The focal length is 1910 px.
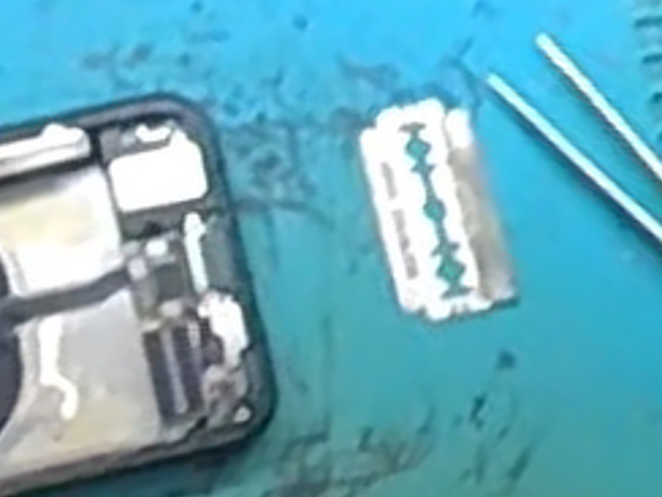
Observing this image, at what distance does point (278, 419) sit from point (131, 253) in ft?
0.137

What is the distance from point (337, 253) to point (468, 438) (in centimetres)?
4.3

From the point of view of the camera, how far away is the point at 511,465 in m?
0.354

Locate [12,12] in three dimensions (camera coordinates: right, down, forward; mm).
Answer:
(-63, -47, 378)

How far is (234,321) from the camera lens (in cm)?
35.9

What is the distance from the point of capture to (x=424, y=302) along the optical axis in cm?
36.3

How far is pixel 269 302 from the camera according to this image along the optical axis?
1.186ft

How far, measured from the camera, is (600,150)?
0.373 metres

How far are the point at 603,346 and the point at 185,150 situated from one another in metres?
0.088

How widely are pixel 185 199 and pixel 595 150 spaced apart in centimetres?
8.0

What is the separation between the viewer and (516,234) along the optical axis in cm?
36.7

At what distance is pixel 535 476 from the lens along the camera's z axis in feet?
1.160

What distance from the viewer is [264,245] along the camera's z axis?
366 millimetres

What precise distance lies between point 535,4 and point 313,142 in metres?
0.053

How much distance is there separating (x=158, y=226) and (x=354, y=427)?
2.08 inches

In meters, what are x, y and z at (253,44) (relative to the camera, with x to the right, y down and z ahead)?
(-0.015, -0.040, 0.377)

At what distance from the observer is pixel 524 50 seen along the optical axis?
37.8 cm

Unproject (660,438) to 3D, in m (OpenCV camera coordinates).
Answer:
(0.061, 0.035, 0.355)
